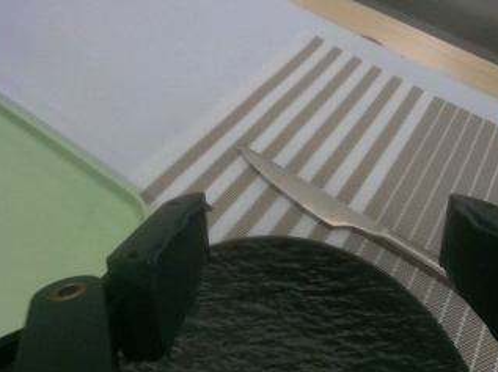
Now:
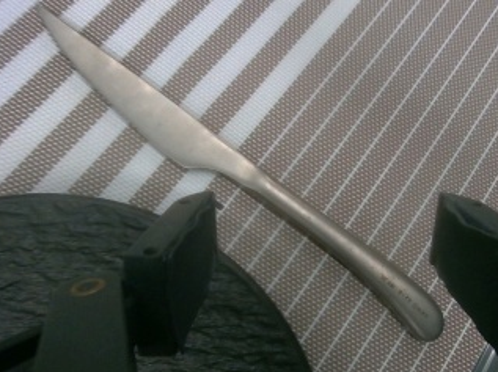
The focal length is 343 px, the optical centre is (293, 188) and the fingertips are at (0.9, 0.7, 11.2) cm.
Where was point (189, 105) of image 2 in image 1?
[328, 189]
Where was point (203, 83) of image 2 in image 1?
[334, 177]
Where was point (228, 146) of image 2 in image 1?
[356, 211]
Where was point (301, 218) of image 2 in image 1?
[411, 253]
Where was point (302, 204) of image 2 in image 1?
[409, 245]
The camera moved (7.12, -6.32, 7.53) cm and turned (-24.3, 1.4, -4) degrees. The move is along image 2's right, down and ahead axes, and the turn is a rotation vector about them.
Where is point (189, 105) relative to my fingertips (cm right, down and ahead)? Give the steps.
Same point in image 1: (328, 189)
Lens distortion: small
Without the rotation = (328, 189) rotated by (24.3, -1.4, 4) degrees = (328, 37)
Disparity in x = 328 - 189 = 139 px
Pixels from centre = 328 - 293 = 35 px
Depth = (focal length * move right - pixels from centre * move ahead) / disparity = (343 * 7.12 - 35 * 7.53) / 139 = (2442.16 - 263.55) / 139 = 2178.61 / 139 = 15.7 cm
Right of the camera = (x - centre x) * depth / focal length = (189 - 293) * 15.7 / 343 = -4.8 cm
Down from the camera = (y - centre y) * depth / focal length = (105 - 188) * 15.7 / 343 = -3.8 cm
Offset = (right, down, depth) - fingertips = (-4.8, -3.8, 15.7) - (0.9, 0.7, 11.2) = (-5.7, -4.5, 4.5) cm
Between the fingers? no
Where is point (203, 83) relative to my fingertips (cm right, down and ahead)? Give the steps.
Same point in image 1: (334, 177)
Lens distortion: small
Without the rotation = (334, 177) rotated by (24.3, -1.4, 4) degrees = (336, 23)
Disparity in x = 336 - 203 = 133 px
Pixels from centre = 336 - 293 = 43 px
Depth = (focal length * move right - pixels from centre * move ahead) / disparity = (343 * 7.12 - 43 * 7.53) / 133 = (2442.16 - 323.79) / 133 = 2118.37 / 133 = 15.9 cm
Right of the camera = (x - centre x) * depth / focal length = (203 - 293) * 15.9 / 343 = -4.2 cm
Down from the camera = (y - centre y) * depth / focal length = (83 - 188) * 15.9 / 343 = -4.9 cm
Offset = (right, down, depth) - fingertips = (-4.2, -4.9, 15.9) - (0.9, 0.7, 11.2) = (-5.1, -5.6, 4.7) cm
Between the fingers? no
